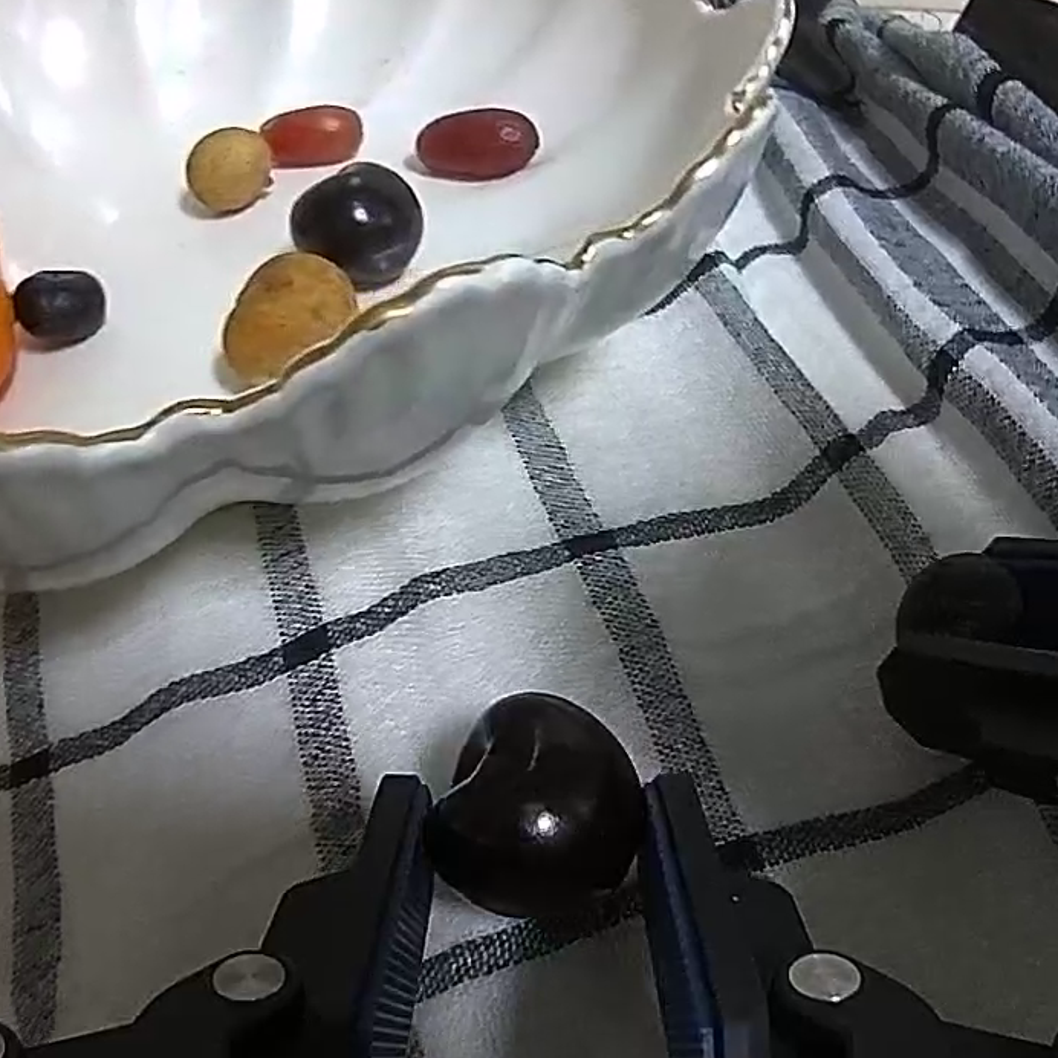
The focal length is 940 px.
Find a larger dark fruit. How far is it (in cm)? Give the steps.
Position in the image: (540, 823)
Opposite edges: (495, 911), (592, 717)
Apparent span = √((592 - 495)² + (911 - 717)²) = 217 px
Actual span ≈ 2.8 cm
Depth = focal length · actual span / apparent span = 940 · 2.8 / 217 = 12.1 cm
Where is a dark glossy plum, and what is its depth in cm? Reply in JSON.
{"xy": [55, 306], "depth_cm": 18.7}
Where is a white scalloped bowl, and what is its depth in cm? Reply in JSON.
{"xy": [72, 92], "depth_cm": 25.2}
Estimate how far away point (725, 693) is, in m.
0.147
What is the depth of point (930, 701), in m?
0.125
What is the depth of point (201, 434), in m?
0.104
